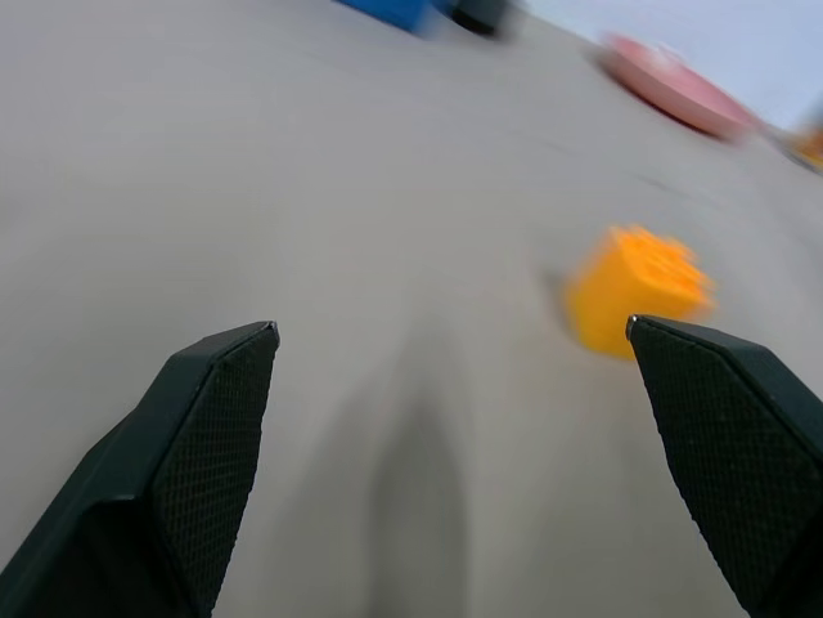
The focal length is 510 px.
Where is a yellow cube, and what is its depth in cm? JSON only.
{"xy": [641, 273], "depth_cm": 17.9}
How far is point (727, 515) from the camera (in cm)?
7.1
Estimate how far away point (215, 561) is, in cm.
7.0
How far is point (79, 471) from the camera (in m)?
0.058
